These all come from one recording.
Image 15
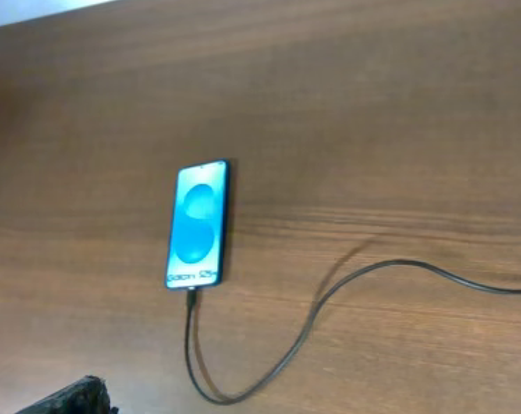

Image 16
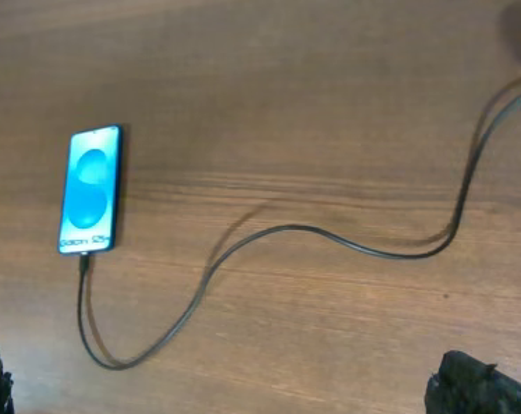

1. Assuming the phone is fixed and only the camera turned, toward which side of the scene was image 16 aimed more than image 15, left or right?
right
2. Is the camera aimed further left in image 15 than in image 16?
yes
